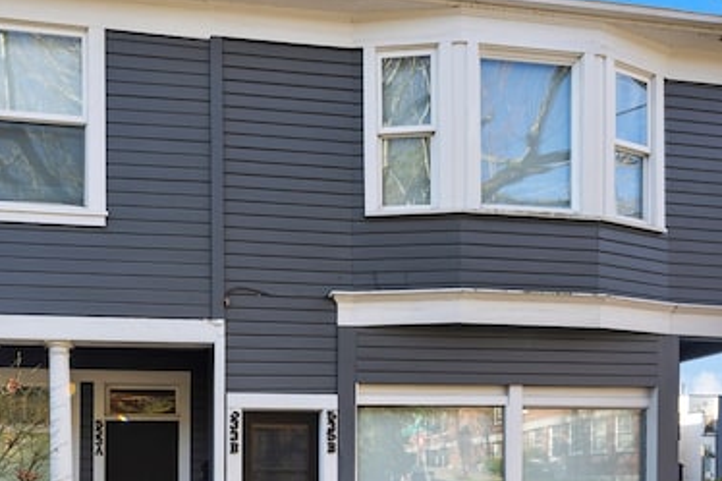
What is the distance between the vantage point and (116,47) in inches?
242

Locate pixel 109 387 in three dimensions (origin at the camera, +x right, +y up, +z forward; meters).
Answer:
(-2.63, -1.53, 7.32)

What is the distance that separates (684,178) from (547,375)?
8.27 feet

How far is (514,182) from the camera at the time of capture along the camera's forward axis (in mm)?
7030

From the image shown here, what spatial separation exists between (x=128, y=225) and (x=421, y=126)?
110 inches

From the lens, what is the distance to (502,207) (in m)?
6.81

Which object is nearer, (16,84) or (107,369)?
(16,84)

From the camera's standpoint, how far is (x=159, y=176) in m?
6.24

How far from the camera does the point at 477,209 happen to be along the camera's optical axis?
21.9 feet

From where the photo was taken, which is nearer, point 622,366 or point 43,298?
point 43,298

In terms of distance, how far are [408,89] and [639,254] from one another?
274cm

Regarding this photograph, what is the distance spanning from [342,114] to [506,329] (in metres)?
2.51

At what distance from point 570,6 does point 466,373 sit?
3475 millimetres

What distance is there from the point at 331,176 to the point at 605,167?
2549 millimetres

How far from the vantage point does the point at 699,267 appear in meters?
7.93

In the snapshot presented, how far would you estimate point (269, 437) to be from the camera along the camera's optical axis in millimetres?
6430

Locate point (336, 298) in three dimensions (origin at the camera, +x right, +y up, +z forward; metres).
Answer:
(-0.23, -0.52, 6.61)

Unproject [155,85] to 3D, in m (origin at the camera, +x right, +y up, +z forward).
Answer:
(-1.81, 1.36, 6.26)

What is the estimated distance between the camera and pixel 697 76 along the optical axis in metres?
8.01

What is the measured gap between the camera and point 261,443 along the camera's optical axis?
641 centimetres
